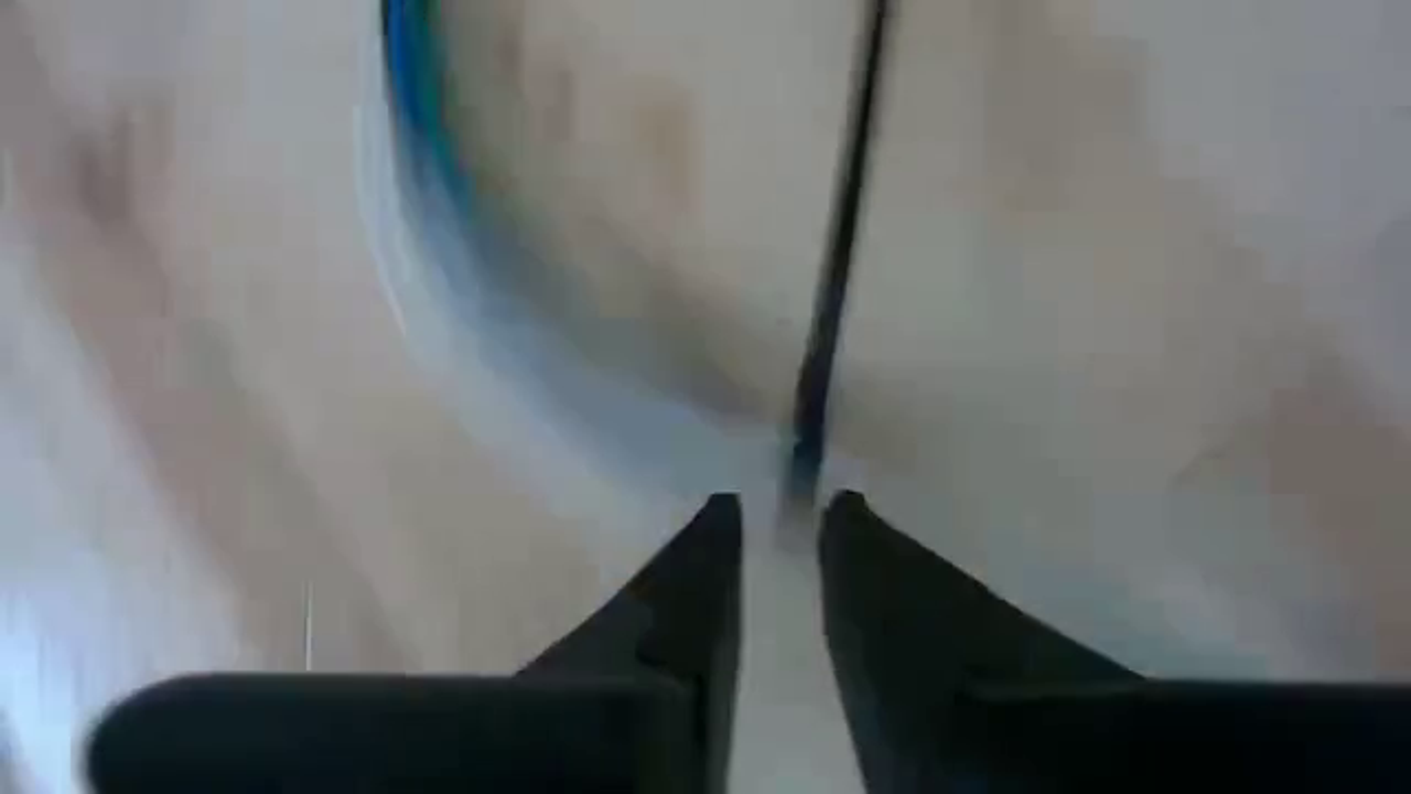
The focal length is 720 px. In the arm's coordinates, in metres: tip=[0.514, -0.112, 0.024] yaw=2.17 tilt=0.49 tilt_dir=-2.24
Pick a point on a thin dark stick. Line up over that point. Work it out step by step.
Thin dark stick: at (816, 373)
Spot straight below the gripper: (786, 519)
Offset right in the image ≈ 0.006 m
Offset up in the image ≈ 0.027 m
Image right, in the arm's axes = (cos(yaw), sin(yaw)) = (cos(2.17), sin(2.17)) = (-0.564, 0.826)
Image up, in the arm's axes = (-sin(yaw), cos(yaw)) = (-0.826, -0.564)
Move = offset right × image right + offset up × image up = 0.006 × (-0.564, 0.826) + 0.027 × (-0.826, -0.564) = (-0.026, -0.010) m
Target = tip + move = (0.514, -0.112) + (-0.026, -0.010) = (0.488, -0.122) m
Length of the move = √((-0.026)² + (-0.010)²) = 0.028 m
Lined up before the move (within 0.02 m)? 0.028 ≥ 0.02, so no
